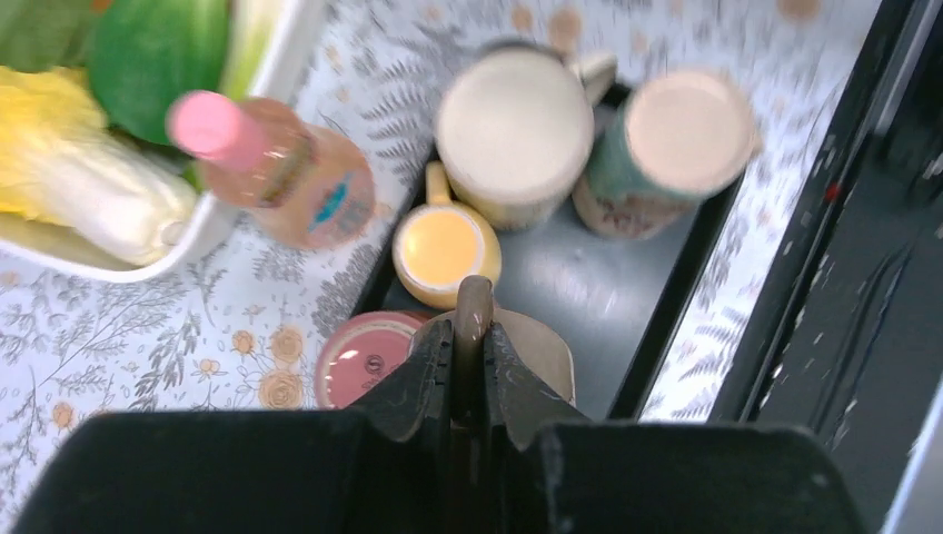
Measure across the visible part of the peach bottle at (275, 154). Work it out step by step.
Actual span: about 5.8 cm
Edge pixels: (245, 210), (296, 116)
Apparent span = sqrt((296 - 245)^2 + (210 - 116)^2) = 107 px
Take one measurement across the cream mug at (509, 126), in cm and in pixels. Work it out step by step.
Actual span: about 10.0 cm
Edge pixels: (440, 104), (590, 153)
Apparent span = sqrt((590 - 440)^2 + (153 - 104)^2) = 158 px
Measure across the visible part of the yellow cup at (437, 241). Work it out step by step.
Actual span: about 6.5 cm
Edge pixels: (397, 274), (476, 212)
Apparent span = sqrt((476 - 397)^2 + (274 - 212)^2) = 100 px
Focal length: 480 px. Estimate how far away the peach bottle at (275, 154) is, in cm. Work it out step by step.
Depth = focal length * actual span / apparent span = 480 * 5.8 / 107 = 26.0 cm
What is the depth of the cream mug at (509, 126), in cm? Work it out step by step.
Depth = focal length * actual span / apparent span = 480 * 10.0 / 158 = 30.4 cm
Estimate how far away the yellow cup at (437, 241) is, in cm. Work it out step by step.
Depth = focal length * actual span / apparent span = 480 * 6.5 / 100 = 31.2 cm
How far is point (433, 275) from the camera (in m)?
0.306
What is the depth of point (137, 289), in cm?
42.1
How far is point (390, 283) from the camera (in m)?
0.407
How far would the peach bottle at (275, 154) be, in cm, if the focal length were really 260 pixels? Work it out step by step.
Depth = focal length * actual span / apparent span = 260 * 5.8 / 107 = 14.1 cm
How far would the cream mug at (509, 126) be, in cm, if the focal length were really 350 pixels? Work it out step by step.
Depth = focal length * actual span / apparent span = 350 * 10.0 / 158 = 22.2 cm
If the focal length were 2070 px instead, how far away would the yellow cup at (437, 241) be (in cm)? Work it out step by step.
Depth = focal length * actual span / apparent span = 2070 * 6.5 / 100 = 134.6 cm
